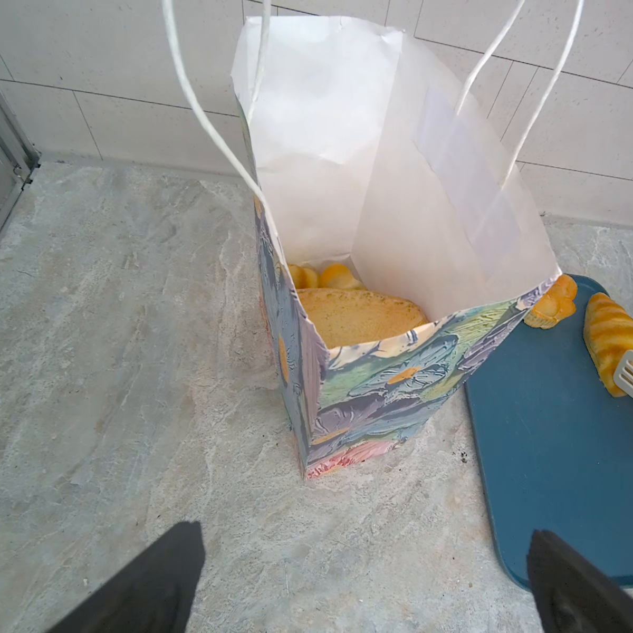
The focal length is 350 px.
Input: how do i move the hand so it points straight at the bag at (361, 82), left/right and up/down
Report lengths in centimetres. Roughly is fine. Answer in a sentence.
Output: The offset is 0 cm to the left and 13 cm up.
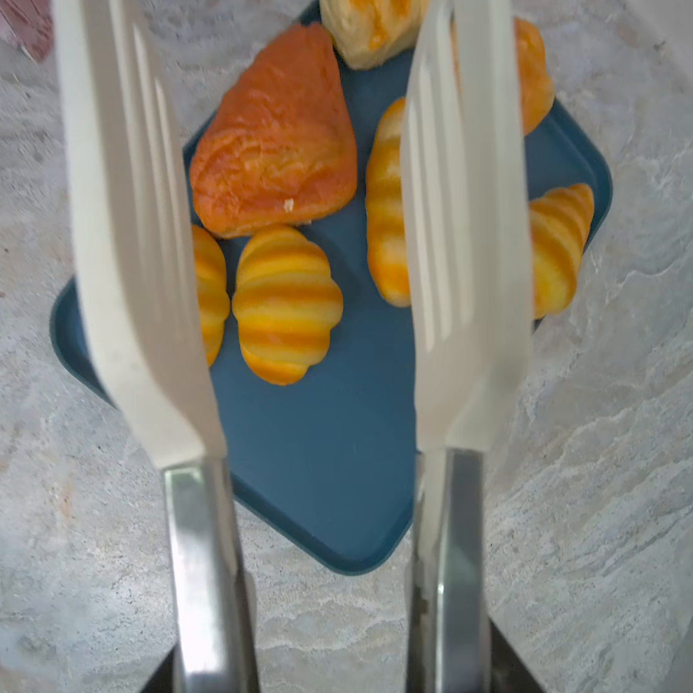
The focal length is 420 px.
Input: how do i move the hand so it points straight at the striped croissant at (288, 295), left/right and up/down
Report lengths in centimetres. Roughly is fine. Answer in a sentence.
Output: The offset is 2 cm to the left and 1 cm up.
